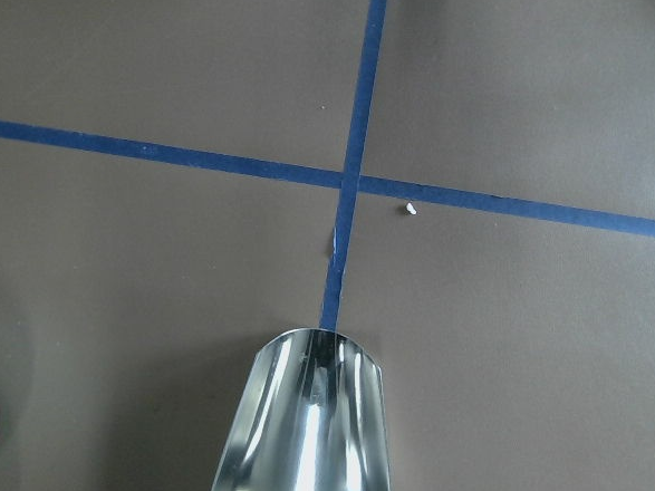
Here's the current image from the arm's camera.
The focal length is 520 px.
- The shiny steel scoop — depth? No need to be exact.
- Around 28 cm
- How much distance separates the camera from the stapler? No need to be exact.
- Not in frame
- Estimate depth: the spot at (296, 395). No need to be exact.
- Around 29 cm
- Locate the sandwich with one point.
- Not in frame
